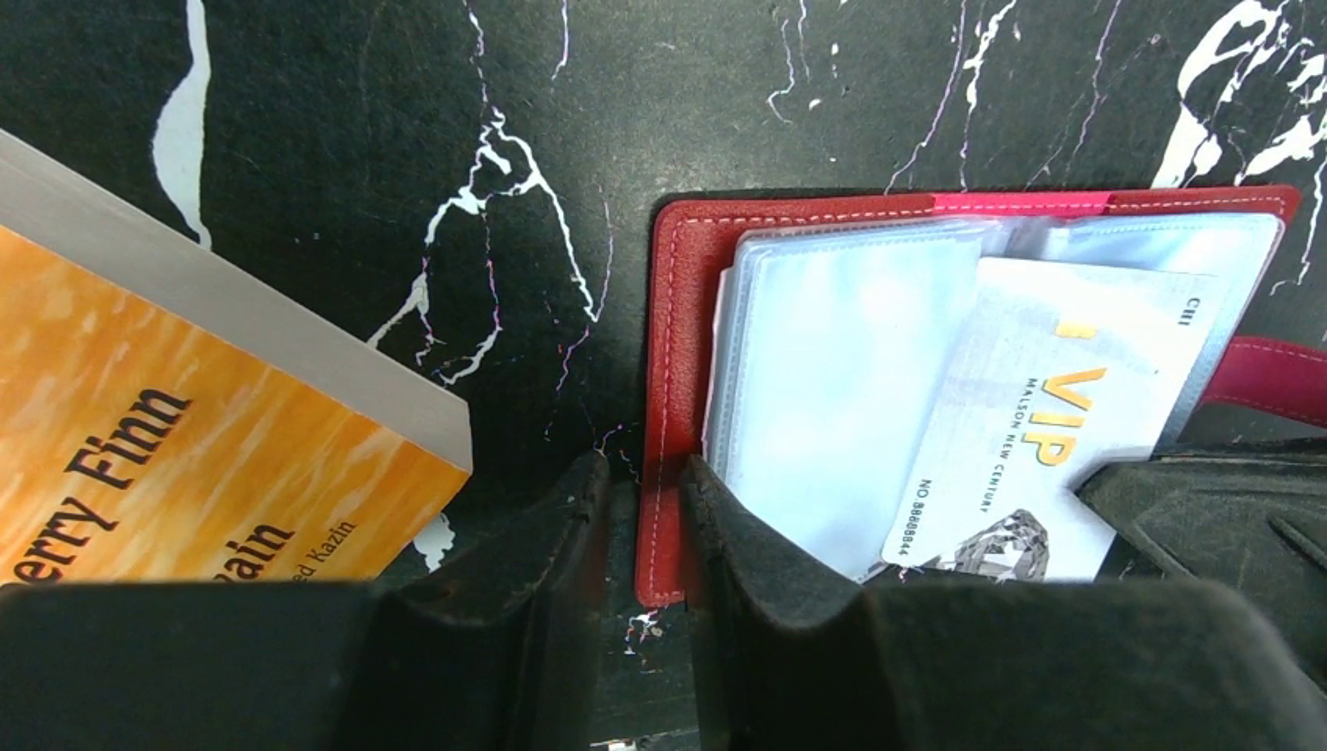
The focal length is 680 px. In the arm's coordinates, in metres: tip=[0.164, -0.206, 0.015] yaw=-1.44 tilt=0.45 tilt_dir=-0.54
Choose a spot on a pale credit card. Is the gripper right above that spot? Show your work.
Pale credit card: pixel (1080, 340)
Going straight down, the gripper lands at: (640, 462)
Error right in the image ≈ 0.097 m
Error up in the image ≈ 0.024 m
Image right, in the arm's axes = (cos(yaw), sin(yaw)) = (cos(-1.44), sin(-1.44)) = (0.130, -0.991)
Image up, in the arm's axes = (-sin(yaw), cos(yaw)) = (0.991, 0.130)
Move = error right * image right + error up * image up = 0.097 * (0.130, -0.991) + 0.024 * (0.991, 0.130) = (0.036, -0.093) m
New position = tip + move = (0.164, -0.206) + (0.036, -0.093) = (0.200, -0.299) m
Distance to move = sqrt(0.036^2 + (-0.093)^2) = 0.100 m
Lined up (within 0.02 m)? 0.100 >= 0.02, so no
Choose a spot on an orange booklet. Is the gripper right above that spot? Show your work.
Orange booklet: pixel (232, 452)
Going straight down, the gripper lands at: (640, 462)
Error right in the image ≈ -0.070 m
Error up in the image ≈ 0.029 m
Image right, in the arm's axes = (cos(yaw), sin(yaw)) = (cos(-1.44), sin(-1.44)) = (0.130, -0.991)
Image up, in the arm's axes = (-sin(yaw), cos(yaw)) = (0.991, 0.130)
Move = error right * image right + error up * image up = -0.070 * (0.130, -0.991) + 0.029 * (0.991, 0.130) = (0.020, 0.073) m
New position = tip + move = (0.164, -0.206) + (0.020, 0.073) = (0.184, -0.133) m
Distance to move = sqrt(0.020^2 + 0.073^2) = 0.076 m
Lined up (within 0.02 m)? 0.076 >= 0.02, so no
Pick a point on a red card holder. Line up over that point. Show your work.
Red card holder: pixel (698, 226)
Going straight down, the gripper lands at: (640, 462)
Error right in the image ≈ 0.011 m
Error up in the image ≈ 0.052 m
Image right, in the arm's axes = (cos(yaw), sin(yaw)) = (cos(-1.44), sin(-1.44)) = (0.130, -0.991)
Image up, in the arm's axes = (-sin(yaw), cos(yaw)) = (0.991, 0.130)
Move = error right * image right + error up * image up = 0.011 * (0.130, -0.991) + 0.052 * (0.991, 0.130) = (0.053, -0.004) m
New position = tip + move = (0.164, -0.206) + (0.053, -0.004) = (0.217, -0.210) m
Distance to move = sqrt(0.053^2 + (-0.004)^2) = 0.053 m
Lined up to begin with (within 0.02 m)? 0.053 >= 0.02, so no
